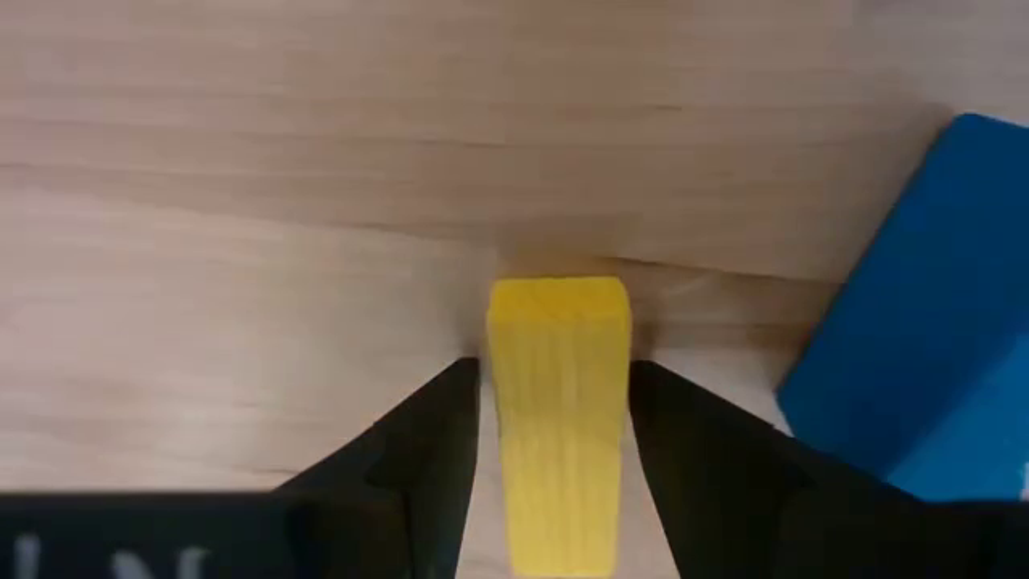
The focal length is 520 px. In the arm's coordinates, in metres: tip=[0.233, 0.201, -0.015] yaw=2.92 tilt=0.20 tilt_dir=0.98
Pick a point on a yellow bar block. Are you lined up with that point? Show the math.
Yellow bar block: pixel (557, 422)
Where the gripper would land: (565, 380)
Gap right in the image ≈ -0.001 m
Gap up in the image ≈ 0.002 m
Image right, in the arm's axes = (cos(yaw), sin(yaw)) = (cos(2.92), sin(2.92)) = (-0.976, 0.220)
Image up, in the arm's axes = (-sin(yaw), cos(yaw)) = (-0.220, -0.976)
Move = gap right × image right + gap up × image up = -0.001 × (-0.976, 0.220) + 0.002 × (-0.220, -0.976) = (0.001, -0.002) m
Target = tip + move = (0.233, 0.201) + (0.001, -0.002) = (0.234, 0.199) m
Length of the move = √(0.001² + (-0.002)²) = 0.002 m
Lined up (within 0.02 m)? 0.002 < 0.02, so yes
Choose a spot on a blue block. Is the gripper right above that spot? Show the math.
Blue block: pixel (923, 348)
Where the gripper would land: (565, 380)
Gap right in the image ≈ 0.053 m
Gap up in the image ≈ 0.024 m
Image right, in the arm's axes = (cos(yaw), sin(yaw)) = (cos(2.92), sin(2.92)) = (-0.976, 0.220)
Image up, in the arm's axes = (-sin(yaw), cos(yaw)) = (-0.220, -0.976)
Move = gap right × image right + gap up × image up = 0.053 × (-0.976, 0.220) + 0.024 × (-0.220, -0.976) = (-0.057, -0.012) m
Target = tip + move = (0.233, 0.201) + (-0.057, -0.012) = (0.176, 0.189) m
Length of the move = √((-0.057)² + (-0.012)²) = 0.058 m
Lined up (within 0.02 m)? 0.058 ≥ 0.02, so no
